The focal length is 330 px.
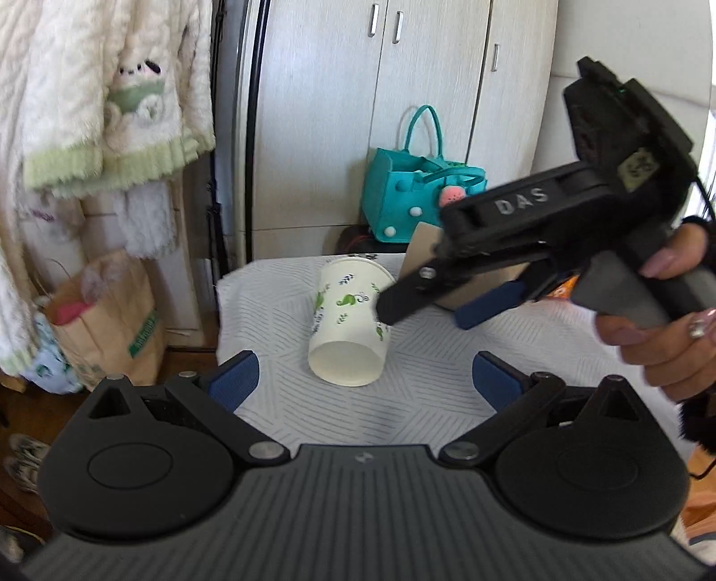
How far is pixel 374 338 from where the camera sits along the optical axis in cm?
21.5

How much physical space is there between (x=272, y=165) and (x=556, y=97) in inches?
41.59

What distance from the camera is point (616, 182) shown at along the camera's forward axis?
106mm

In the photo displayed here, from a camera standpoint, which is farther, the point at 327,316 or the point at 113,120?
the point at 113,120

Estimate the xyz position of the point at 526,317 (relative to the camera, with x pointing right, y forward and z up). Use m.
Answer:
(0.188, 0.346, -0.047)

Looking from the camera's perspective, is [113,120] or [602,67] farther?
[113,120]

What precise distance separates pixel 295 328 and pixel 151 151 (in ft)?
1.220

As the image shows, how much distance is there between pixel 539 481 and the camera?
46 mm

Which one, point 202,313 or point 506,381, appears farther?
point 202,313

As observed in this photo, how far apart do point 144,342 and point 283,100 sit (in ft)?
2.324

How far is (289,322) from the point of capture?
0.283m

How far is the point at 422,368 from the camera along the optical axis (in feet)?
0.854

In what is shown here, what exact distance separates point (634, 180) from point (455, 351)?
214 millimetres

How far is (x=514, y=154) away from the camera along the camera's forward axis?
1068 mm

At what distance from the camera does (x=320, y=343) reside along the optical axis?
8.30 inches

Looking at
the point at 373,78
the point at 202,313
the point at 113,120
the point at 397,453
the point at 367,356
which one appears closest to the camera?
the point at 397,453

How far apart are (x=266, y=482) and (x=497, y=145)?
1.186 meters

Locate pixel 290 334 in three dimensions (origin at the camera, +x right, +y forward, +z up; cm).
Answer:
(-5.9, 27.0, -4.8)

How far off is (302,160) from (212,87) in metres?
0.396

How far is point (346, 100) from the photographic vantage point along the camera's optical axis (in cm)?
77.4

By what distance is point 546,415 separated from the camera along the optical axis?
7.3 cm

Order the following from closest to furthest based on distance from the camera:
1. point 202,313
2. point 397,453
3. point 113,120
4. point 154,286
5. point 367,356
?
point 397,453, point 367,356, point 113,120, point 154,286, point 202,313

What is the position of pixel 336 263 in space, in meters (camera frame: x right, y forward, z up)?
(-0.020, 0.263, 0.011)
